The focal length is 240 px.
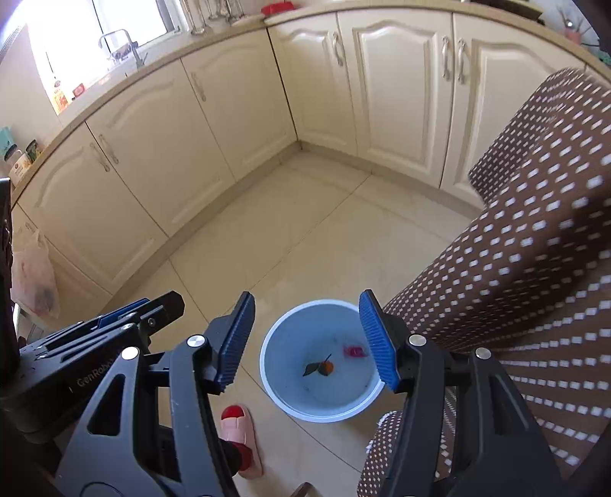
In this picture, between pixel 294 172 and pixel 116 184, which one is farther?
pixel 294 172

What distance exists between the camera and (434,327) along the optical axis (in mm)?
185

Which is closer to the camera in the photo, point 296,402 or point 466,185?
point 296,402

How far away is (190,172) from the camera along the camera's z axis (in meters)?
0.899

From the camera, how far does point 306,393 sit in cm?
52.3

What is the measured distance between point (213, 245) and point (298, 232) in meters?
0.387

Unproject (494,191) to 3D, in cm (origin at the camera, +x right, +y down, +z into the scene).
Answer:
(27.5, -6.5, 26.0)

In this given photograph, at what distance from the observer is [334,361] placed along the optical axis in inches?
22.95

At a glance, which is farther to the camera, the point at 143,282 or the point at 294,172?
the point at 294,172

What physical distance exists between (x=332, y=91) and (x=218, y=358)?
101.7 centimetres

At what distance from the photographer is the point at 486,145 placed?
540mm

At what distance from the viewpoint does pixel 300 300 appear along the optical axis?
2.473ft

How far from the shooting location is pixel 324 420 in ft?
1.011

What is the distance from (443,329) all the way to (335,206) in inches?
33.12

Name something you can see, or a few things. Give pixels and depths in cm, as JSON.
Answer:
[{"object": "orange scrap", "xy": [326, 367], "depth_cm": 57.6}, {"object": "bin", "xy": [282, 401], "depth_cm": 34.8}]

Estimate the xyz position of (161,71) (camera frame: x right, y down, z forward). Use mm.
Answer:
(-538, -606, 582)

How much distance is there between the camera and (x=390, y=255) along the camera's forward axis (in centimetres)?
78.7

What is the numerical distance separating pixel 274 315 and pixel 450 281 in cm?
65.2
